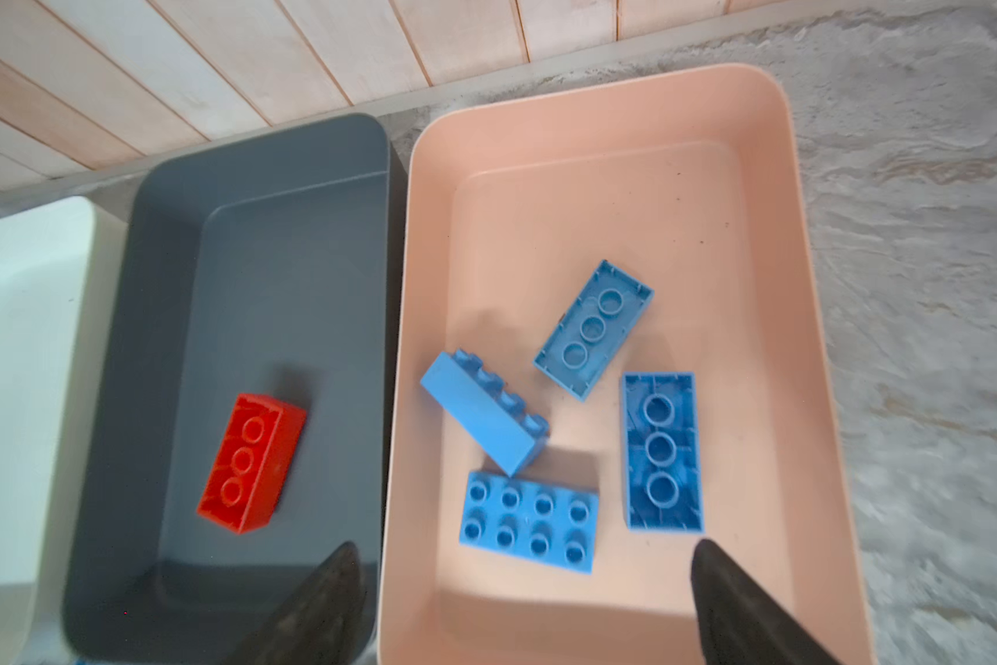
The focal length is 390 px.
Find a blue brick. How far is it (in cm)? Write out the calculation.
Location: (589, 336)
Edges: (557, 383), (628, 275)
Size in the image = √((628 − 557)² + (383 − 275)²) = 129 px
Real size ≈ 6.4 cm
Depth = focal length × real size / size in the image = 390 × 6.4 / 129 = 19.3 cm
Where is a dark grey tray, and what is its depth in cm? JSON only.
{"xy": [259, 285], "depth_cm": 26.8}
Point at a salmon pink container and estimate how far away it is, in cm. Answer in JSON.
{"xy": [643, 174], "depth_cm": 22.5}
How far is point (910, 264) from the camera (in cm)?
18.9
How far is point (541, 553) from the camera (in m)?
0.174
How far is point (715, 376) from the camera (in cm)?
19.5
